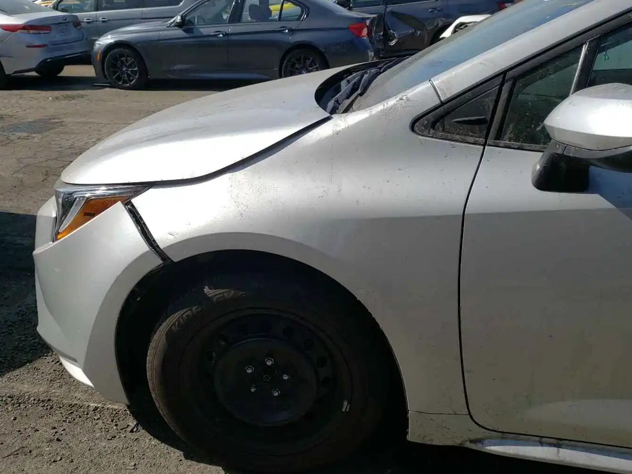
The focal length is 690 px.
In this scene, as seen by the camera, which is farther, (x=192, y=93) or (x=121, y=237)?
(x=192, y=93)

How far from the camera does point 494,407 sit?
81.0 inches

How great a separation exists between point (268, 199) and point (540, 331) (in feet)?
2.86

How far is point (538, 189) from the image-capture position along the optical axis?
186 centimetres

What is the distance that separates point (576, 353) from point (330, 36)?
8618 mm

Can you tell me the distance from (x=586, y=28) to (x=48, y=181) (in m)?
4.93

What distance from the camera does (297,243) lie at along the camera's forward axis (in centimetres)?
203

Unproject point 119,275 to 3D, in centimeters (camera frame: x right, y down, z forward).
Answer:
(-63, 12, 221)

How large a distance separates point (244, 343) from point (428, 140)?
869 millimetres

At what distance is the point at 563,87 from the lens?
1929 millimetres

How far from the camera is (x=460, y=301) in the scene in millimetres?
1951

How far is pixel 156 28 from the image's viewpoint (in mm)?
10728

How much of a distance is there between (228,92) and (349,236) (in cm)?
144

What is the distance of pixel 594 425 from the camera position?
198cm

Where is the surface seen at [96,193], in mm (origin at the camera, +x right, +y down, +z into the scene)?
(-741, -146, 2334)

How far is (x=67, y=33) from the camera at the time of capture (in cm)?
1117

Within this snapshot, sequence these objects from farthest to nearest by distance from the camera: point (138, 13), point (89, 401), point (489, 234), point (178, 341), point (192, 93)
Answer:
point (138, 13) > point (192, 93) > point (89, 401) > point (178, 341) > point (489, 234)

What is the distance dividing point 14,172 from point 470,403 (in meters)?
5.23

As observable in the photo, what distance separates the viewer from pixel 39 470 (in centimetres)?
252

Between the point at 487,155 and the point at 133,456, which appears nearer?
the point at 487,155

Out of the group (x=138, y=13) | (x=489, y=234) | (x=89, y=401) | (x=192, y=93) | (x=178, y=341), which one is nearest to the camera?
(x=489, y=234)

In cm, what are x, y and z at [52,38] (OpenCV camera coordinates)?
(-411, -308, 1079)

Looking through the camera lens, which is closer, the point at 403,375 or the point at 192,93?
the point at 403,375
